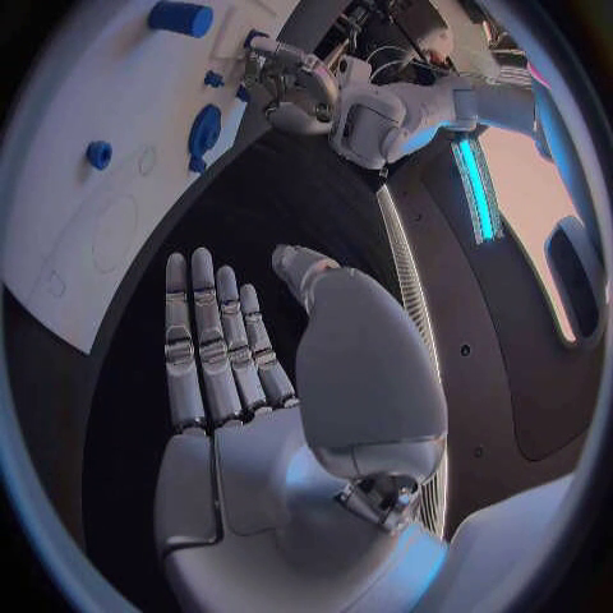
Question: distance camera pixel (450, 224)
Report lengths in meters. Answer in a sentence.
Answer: The image puts pixel (450, 224) at a depth of 1.52 m.

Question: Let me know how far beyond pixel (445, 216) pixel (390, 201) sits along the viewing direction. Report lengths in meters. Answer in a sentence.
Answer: Seen from the camera, pixel (390, 201) lies further off than pixel (445, 216) by about 1.10 m.

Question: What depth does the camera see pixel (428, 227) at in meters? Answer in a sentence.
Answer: From the viewpoint of this photo, pixel (428, 227) is 1.83 m away.

